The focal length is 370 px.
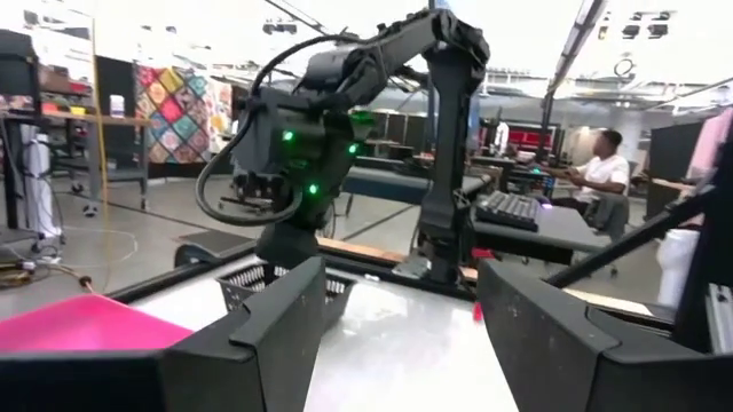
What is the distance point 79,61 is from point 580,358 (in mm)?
5754

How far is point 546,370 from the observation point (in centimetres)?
7.3

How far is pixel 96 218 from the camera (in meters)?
3.594

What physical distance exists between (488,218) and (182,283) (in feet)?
2.301

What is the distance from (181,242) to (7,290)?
3.717 ft

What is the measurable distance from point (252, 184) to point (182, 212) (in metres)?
4.157

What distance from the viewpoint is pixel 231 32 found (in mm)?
5200

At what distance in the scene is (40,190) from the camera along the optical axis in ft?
8.991

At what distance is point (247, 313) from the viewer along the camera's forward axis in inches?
2.75

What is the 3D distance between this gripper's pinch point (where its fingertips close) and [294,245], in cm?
29.8

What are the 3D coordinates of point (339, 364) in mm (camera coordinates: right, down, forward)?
(-34, 173, 413)

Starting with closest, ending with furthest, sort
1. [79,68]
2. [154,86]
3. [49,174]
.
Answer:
1. [49,174]
2. [79,68]
3. [154,86]

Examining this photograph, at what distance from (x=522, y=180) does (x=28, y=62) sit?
381.8 cm

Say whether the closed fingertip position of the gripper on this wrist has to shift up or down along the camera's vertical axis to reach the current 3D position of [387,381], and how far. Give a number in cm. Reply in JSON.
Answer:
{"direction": "down", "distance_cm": 16.4}

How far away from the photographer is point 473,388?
0.395 metres

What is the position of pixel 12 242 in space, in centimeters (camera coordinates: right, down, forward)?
(-248.7, 22.7, 255.4)

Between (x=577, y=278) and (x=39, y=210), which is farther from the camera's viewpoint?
(x=39, y=210)

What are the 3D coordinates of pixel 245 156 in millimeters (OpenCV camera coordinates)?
(-121, -52, 361)

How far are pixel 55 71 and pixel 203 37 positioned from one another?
1.766m

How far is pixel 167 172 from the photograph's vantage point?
5.288 metres

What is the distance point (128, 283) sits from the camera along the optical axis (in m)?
2.382

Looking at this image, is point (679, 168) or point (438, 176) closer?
point (438, 176)

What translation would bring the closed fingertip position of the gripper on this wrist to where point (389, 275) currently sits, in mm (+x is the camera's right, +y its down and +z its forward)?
(26, 98, 552)

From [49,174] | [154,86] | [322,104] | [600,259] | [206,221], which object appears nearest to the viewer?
[322,104]

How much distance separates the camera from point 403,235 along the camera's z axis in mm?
3992

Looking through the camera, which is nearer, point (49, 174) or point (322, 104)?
point (322, 104)

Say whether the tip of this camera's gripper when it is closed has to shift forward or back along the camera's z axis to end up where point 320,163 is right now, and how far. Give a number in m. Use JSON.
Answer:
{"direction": "forward", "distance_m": 0.276}
